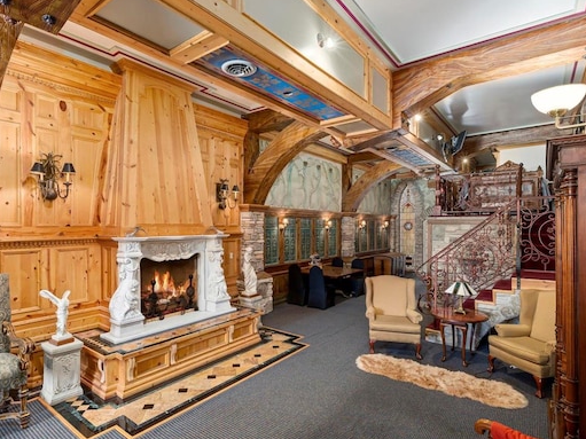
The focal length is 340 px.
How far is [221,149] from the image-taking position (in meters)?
6.35

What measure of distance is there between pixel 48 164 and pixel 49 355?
2.23 metres

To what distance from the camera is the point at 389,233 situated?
13785 mm

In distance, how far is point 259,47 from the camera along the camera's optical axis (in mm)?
2355

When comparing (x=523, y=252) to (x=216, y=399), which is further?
(x=523, y=252)

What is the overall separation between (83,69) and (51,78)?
39 cm

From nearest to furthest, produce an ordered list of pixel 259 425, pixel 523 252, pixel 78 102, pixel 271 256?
pixel 259 425 → pixel 78 102 → pixel 523 252 → pixel 271 256

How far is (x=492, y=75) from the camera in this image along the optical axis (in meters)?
3.78

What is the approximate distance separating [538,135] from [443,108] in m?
2.91

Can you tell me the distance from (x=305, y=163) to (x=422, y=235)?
6529mm

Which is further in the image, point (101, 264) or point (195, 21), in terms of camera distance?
point (101, 264)

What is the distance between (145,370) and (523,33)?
17.7 ft

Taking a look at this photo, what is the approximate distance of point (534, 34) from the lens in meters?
3.47

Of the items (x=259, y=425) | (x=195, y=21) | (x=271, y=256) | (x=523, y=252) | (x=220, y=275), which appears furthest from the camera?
(x=271, y=256)

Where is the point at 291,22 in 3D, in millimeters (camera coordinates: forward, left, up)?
(2610, 16, 1497)

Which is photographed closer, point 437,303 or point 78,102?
point 78,102

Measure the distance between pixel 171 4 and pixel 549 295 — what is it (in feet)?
16.9

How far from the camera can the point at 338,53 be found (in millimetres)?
3217

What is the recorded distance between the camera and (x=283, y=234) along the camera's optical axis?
830cm

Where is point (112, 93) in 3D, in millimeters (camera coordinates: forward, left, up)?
(4552, 2469, 1725)

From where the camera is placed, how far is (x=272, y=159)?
21.2 ft

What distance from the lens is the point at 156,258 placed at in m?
4.56

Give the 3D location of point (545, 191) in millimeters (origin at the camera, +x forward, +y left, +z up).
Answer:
(7911, -5526, 607)
